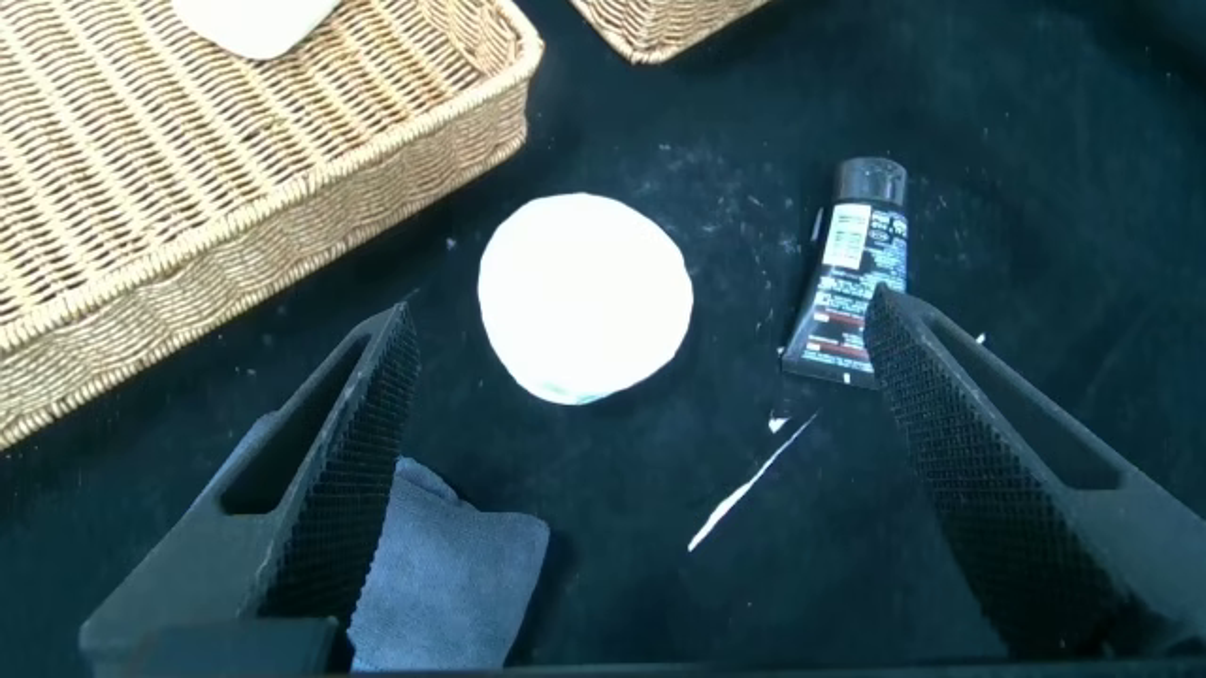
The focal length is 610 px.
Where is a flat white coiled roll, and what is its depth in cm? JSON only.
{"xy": [586, 298], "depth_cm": 29.2}
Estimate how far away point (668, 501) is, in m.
0.30
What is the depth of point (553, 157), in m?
0.36
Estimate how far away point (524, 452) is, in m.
0.30
